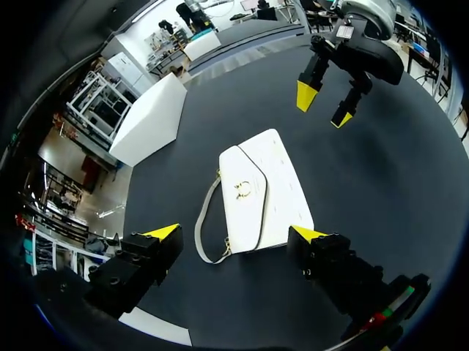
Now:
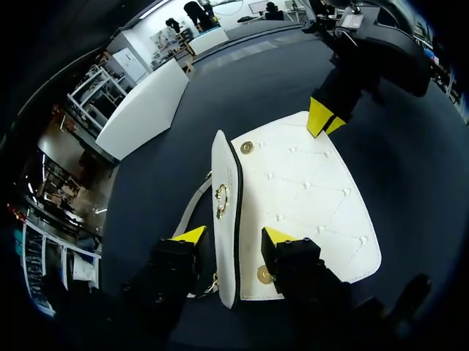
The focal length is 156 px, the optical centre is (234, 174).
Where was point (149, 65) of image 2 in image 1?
[145, 68]
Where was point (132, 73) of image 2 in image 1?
[128, 77]
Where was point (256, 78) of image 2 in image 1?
[245, 93]
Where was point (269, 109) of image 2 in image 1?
[254, 124]
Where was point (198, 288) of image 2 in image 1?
[208, 258]
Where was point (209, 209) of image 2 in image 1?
[213, 202]
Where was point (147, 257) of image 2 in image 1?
hidden
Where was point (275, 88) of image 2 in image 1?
[260, 103]
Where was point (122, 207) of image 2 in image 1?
[140, 207]
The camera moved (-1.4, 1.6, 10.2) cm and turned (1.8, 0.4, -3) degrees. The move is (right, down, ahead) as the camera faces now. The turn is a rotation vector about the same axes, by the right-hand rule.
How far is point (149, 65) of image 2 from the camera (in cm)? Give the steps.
In image 1: (145, 68)
Lens distortion: too large to triangulate
Depth by eye ≈ 359.7 cm
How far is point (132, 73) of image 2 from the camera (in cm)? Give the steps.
In image 1: (128, 77)
Lens distortion: too large to triangulate
Depth by eye ≈ 300.6 cm
